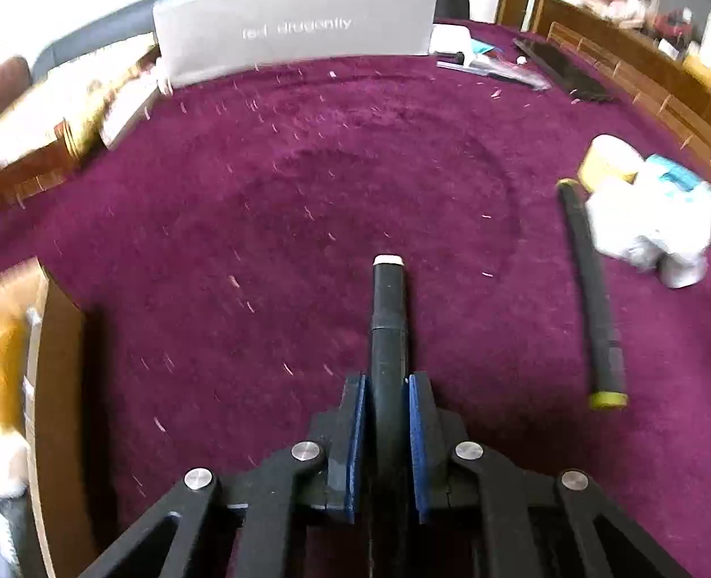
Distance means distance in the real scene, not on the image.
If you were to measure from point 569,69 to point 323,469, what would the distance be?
0.518 metres

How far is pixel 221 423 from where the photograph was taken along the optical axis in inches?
4.78

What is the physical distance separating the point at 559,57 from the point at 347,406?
1.737 ft

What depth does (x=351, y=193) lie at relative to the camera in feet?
0.629

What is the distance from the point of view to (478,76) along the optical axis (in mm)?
306

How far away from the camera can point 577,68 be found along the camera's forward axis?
34.2cm

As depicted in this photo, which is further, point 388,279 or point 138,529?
point 388,279

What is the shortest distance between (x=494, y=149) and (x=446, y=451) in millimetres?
219

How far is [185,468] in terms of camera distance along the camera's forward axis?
11.0 centimetres

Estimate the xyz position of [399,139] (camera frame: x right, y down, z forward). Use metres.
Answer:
(0.029, -0.103, 0.225)

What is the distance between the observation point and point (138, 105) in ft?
0.818

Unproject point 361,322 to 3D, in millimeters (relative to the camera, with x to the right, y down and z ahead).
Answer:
(2, 14, 146)

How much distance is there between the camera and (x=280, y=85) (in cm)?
27.9

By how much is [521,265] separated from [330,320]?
100 millimetres

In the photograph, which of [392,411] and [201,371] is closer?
[392,411]

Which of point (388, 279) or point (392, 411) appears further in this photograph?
point (388, 279)

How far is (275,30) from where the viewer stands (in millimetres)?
273
